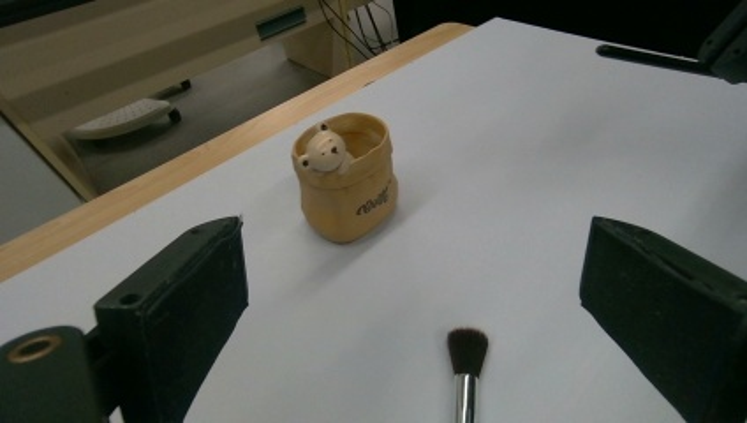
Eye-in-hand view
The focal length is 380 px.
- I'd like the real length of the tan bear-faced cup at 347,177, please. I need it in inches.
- Somewhere around 4.1 inches.
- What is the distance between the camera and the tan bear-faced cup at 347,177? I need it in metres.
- It's roughly 0.276 metres from the lens.
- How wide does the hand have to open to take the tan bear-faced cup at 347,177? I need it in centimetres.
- 7.3 centimetres
